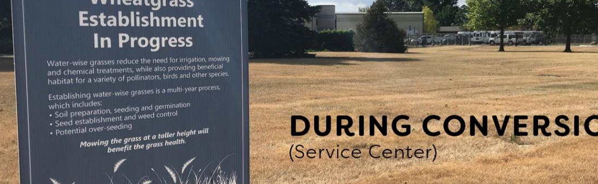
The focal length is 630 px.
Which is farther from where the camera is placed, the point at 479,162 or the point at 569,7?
the point at 569,7

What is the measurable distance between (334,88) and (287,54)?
80.8ft

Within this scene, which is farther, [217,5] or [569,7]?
[569,7]

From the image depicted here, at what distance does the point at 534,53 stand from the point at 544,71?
2312 centimetres

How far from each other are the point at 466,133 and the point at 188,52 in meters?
6.31

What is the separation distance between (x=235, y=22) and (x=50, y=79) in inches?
43.5

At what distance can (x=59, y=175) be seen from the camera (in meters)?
3.33

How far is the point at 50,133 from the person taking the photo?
127 inches

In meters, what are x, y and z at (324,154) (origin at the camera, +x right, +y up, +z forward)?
(0.31, -0.74, 7.56)

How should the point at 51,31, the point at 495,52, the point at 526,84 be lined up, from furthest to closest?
the point at 495,52 → the point at 526,84 → the point at 51,31

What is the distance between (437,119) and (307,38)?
3050 cm

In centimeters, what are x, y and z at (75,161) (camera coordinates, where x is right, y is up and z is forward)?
(-117, -36, 335)

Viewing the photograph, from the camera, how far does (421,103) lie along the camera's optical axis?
41.0 ft

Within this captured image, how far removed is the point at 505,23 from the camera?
57926 millimetres

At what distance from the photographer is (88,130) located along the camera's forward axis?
334cm

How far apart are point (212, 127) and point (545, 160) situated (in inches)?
188

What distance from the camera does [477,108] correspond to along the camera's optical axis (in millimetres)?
11811

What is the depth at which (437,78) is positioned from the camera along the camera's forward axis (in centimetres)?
1987

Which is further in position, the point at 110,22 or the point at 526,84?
the point at 526,84

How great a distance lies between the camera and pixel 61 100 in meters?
3.20

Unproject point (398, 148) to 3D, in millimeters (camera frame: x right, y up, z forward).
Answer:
(1244, -712, 7928)

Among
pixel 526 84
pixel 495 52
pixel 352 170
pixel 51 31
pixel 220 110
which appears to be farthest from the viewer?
pixel 495 52

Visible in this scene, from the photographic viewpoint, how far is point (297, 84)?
17.4 metres
